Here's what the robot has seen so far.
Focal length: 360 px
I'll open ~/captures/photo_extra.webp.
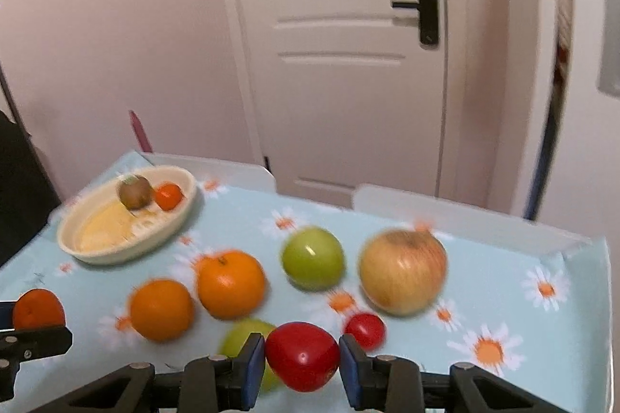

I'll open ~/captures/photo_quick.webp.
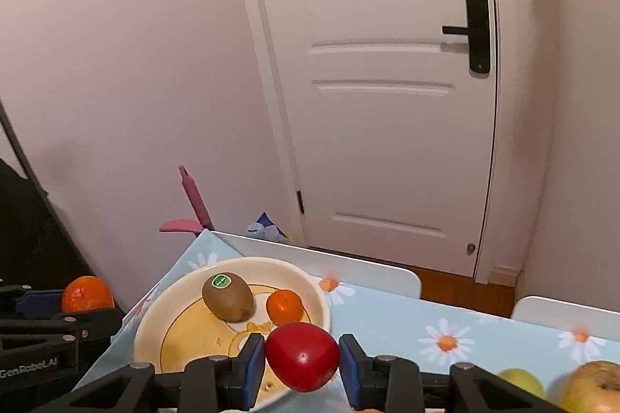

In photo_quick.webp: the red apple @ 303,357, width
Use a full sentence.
Width-wise, the red apple @ 303,357 comes in at 29mm.
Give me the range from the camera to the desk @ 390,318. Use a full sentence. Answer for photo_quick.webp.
The depth of the desk @ 390,318 is 357mm.
